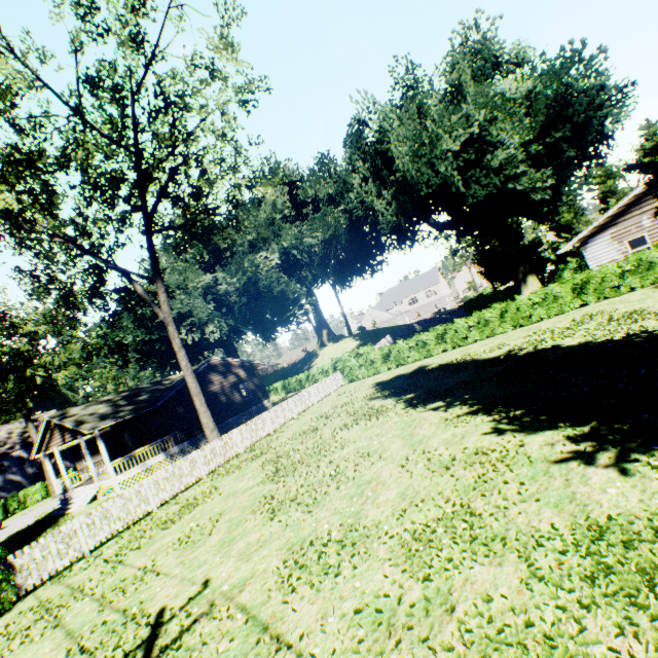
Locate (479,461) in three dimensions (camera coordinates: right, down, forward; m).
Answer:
(3.31, 2.90, 7.22)

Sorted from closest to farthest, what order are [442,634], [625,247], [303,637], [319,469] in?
[442,634] < [303,637] < [319,469] < [625,247]

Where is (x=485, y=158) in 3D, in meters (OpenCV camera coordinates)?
(11.27, -12.23, 23.66)

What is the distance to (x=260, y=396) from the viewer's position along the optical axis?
108 feet

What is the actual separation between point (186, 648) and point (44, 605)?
7202 mm

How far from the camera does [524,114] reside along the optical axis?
26016 mm

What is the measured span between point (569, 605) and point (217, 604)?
5.63 m

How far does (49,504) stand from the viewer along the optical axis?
100ft

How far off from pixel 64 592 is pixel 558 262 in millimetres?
55979

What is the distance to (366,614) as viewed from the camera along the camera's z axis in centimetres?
451

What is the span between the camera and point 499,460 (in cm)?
691

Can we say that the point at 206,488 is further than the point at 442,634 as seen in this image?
Yes

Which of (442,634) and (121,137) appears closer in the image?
(442,634)

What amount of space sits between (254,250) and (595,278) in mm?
35732

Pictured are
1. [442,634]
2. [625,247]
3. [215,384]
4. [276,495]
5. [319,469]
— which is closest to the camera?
[442,634]

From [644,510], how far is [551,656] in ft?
7.97

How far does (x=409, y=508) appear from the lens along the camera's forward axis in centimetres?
655

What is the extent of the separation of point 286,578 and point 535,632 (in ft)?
13.5

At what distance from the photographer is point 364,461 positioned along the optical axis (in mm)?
9898

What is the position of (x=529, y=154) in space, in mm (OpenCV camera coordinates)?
(15522, -13457, 25406)

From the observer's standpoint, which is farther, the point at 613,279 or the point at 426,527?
the point at 613,279

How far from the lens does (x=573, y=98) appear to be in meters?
25.6

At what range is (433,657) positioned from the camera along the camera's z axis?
3.61 metres
